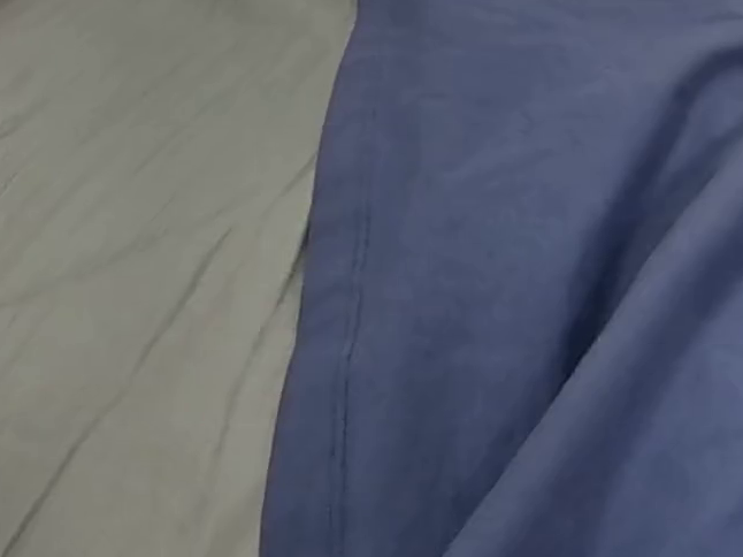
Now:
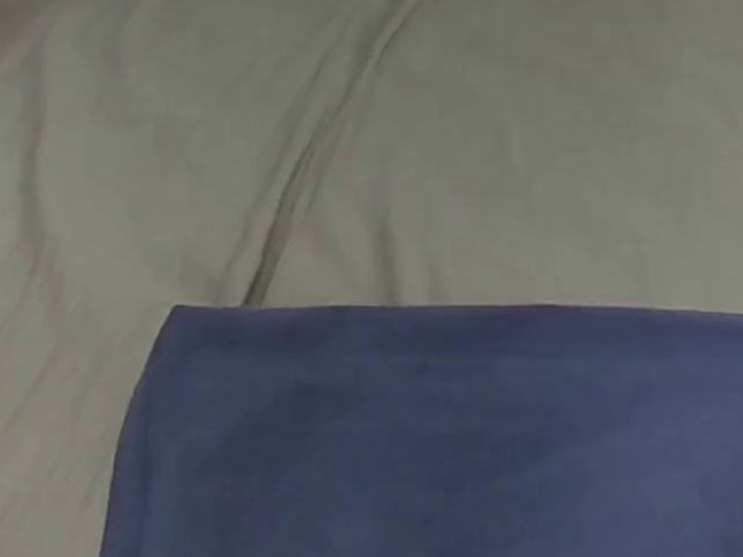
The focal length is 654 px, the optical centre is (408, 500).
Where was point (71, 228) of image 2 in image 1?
out of view
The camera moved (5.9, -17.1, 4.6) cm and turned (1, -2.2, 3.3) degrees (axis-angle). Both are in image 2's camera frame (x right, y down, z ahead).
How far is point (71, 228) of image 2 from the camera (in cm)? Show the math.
Same point in image 1: out of view, so can't triangulate
Estimated depth: about 27.2 cm
